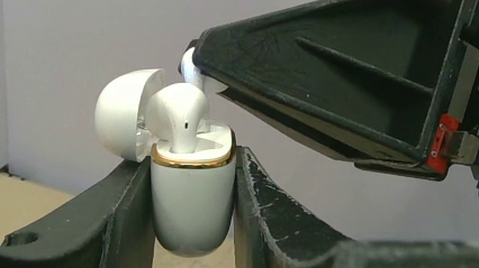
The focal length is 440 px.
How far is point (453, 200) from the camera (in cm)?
63.2
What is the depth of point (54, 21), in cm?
77.5
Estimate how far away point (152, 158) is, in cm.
11.2
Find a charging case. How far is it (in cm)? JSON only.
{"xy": [193, 183], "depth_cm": 10.6}
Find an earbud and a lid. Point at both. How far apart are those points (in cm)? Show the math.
Earbud: pixel (179, 108), depth ≈ 11.2 cm
Lid: pixel (124, 99), depth ≈ 10.8 cm
Difference in the image plane ≈ 1.3 cm
Depth difference = 11.2 − 10.8 = 0.4 cm
Total distance = √(difference in the image plane² + depth difference²) = √(1.3² + 0.4²) = 1.4 cm
